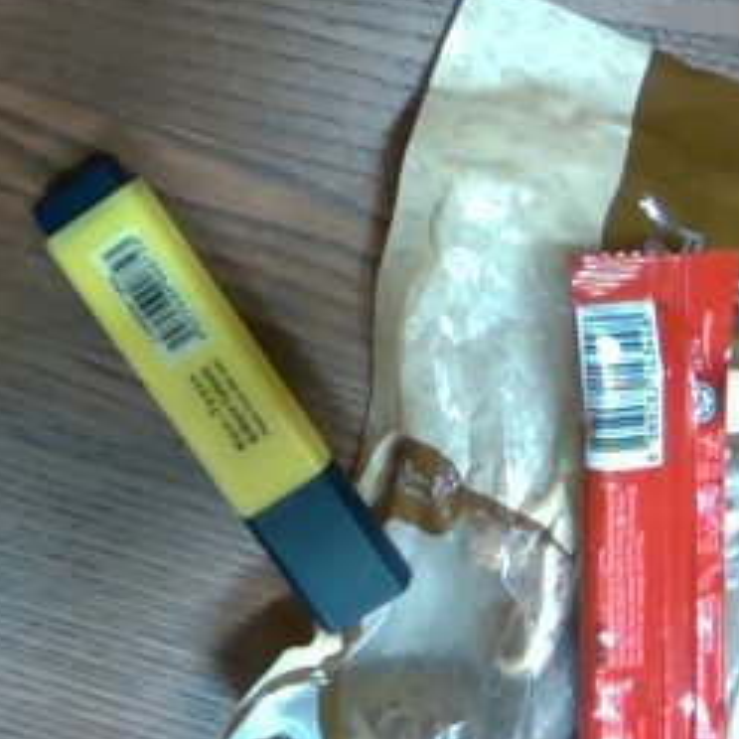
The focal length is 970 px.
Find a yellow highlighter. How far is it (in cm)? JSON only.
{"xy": [120, 251], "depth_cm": 20.4}
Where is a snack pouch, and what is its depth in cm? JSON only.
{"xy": [591, 147], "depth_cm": 20.3}
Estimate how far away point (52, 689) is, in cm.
24.3
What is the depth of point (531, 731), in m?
0.208
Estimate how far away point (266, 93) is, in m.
0.214
